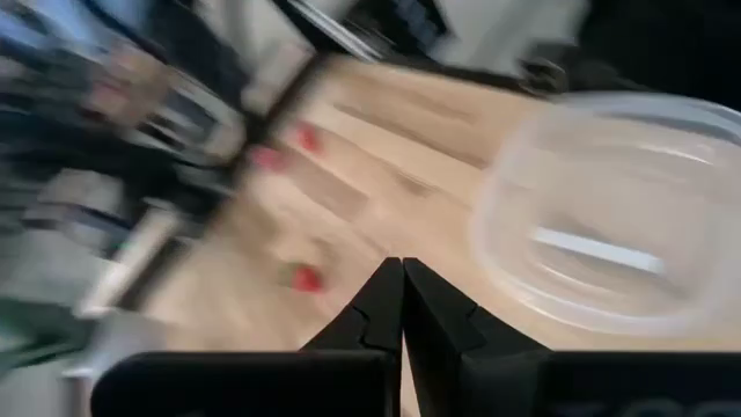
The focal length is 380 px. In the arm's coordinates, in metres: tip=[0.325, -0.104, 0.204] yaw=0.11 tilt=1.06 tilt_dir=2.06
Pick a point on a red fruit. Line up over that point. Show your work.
Red fruit: at (307, 283)
Spot straight below the gripper: (561, 382)
Error right in the image: about -0.233 m
Error up in the image: about 0.124 m
Image right, in the arm's axes = (cos(yaw), sin(yaw)) = (cos(0.11), sin(0.11)) = (0.994, 0.110)
Image up, in the arm's axes = (-sin(yaw), cos(yaw)) = (-0.110, 0.994)
Move = error right * image right + error up * image up = -0.233 * (0.994, 0.110) + 0.124 * (-0.110, 0.994) = (-0.245, 0.098) m
New position = tip + move = (0.325, -0.104) + (-0.245, 0.098) = (0.080, -0.006) m
Distance to move = sqrt((-0.245)^2 + 0.098^2) = 0.264 m
Lined up before moving (within 0.02 m)? 0.264 >= 0.02, so no
